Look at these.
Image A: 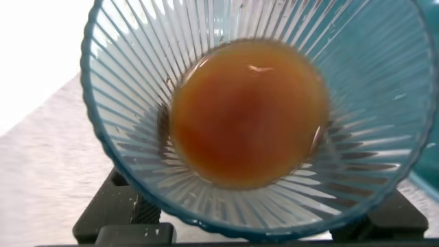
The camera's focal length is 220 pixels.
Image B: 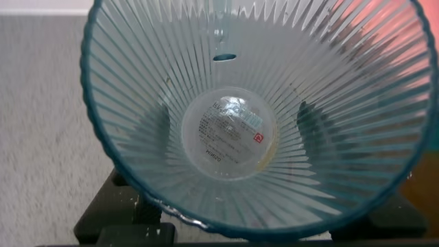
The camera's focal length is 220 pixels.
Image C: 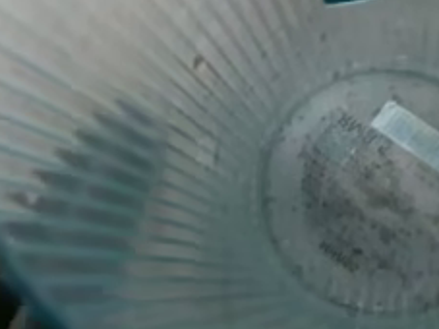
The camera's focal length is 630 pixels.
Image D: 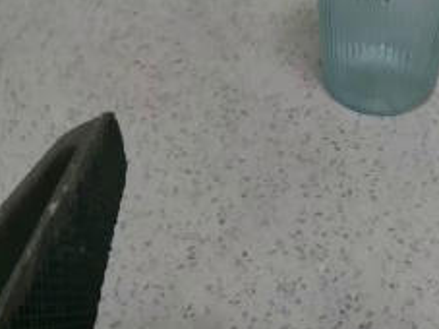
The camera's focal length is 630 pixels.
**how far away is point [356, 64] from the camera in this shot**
The camera sees point [356, 64] at a depth of 0.339 meters.

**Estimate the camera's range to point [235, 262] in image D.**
The camera sees point [235, 262] in image D at a depth of 0.303 meters.

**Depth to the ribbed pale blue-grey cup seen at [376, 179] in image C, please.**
By my estimate, the ribbed pale blue-grey cup seen at [376, 179] in image C is 0.148 meters from the camera.

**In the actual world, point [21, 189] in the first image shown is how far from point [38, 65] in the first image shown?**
The 3D distance between point [21, 189] in the first image shown and point [38, 65] in the first image shown comes to 0.222 meters.

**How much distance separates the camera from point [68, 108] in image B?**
Seen from the camera, point [68, 108] in image B lies at a depth of 0.372 meters.

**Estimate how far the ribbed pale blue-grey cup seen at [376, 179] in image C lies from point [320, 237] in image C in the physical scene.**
The 3D distance between point [320, 237] in image C and the ribbed pale blue-grey cup seen at [376, 179] in image C comes to 0.019 meters.

